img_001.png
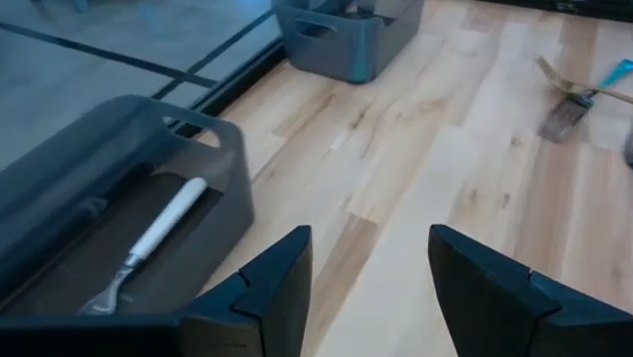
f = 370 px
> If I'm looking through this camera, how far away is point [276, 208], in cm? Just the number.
32.2
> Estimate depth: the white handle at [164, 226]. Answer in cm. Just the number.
30.2
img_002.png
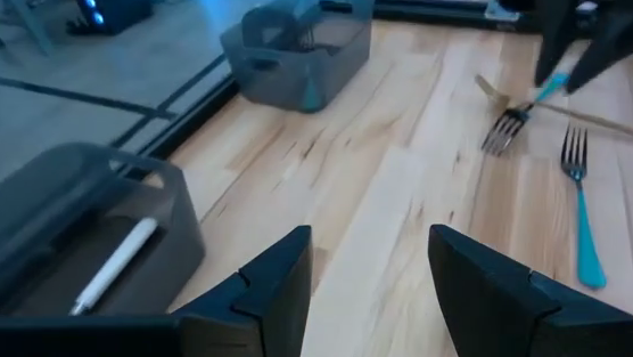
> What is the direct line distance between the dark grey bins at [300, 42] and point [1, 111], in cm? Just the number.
247.3
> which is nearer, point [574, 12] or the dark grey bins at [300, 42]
point [574, 12]
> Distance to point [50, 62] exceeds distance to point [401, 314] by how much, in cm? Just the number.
240.4
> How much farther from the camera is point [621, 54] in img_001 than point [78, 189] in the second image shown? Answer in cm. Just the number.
10.5
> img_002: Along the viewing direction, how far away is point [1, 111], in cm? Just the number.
224.7
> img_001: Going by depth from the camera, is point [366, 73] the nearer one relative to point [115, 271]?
nope
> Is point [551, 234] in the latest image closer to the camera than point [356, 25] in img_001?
yep
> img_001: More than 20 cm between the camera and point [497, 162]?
yep
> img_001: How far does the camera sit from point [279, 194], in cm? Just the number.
33.1
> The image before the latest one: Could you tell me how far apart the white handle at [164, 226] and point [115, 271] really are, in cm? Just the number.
4.8
